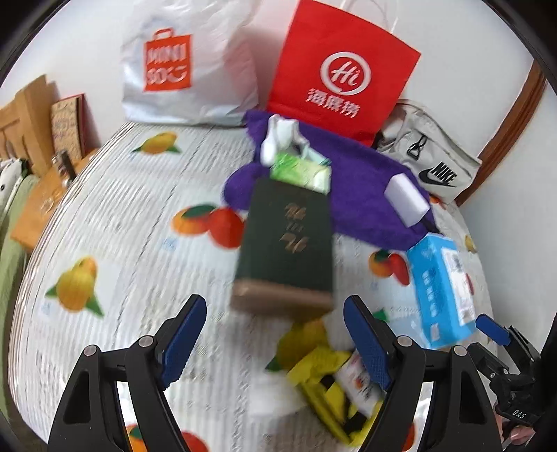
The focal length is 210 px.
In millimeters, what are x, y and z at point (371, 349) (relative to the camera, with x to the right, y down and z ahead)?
(41, 45, 75)

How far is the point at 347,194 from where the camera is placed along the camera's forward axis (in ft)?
1.035

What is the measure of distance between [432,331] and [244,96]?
462 mm

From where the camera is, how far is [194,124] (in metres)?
0.321

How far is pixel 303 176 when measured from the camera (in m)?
0.258

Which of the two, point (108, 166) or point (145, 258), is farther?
point (108, 166)

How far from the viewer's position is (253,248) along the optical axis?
159 mm

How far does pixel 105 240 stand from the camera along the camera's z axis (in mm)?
182

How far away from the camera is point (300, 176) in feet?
0.842

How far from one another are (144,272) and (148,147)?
0.691ft

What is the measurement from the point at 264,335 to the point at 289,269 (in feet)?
0.247

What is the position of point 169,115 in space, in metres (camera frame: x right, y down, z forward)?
(-0.180, -0.214, 0.285)

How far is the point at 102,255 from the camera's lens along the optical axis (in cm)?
17.3

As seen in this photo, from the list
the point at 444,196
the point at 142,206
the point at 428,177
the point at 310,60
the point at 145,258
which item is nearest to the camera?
the point at 145,258

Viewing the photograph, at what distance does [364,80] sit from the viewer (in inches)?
10.57

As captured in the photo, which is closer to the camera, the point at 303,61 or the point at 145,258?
the point at 145,258

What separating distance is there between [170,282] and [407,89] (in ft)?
2.034

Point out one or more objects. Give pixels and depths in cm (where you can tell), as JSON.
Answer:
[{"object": "green tissue pack", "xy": [301, 174], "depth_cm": 25.8}, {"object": "white bag", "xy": [181, 66]}, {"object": "blue box", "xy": [442, 289], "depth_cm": 20.9}, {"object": "purple towel", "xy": [359, 195], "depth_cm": 32.6}, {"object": "red bag", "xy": [341, 70], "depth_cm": 26.0}, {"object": "dark green box", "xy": [289, 250], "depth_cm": 16.5}]
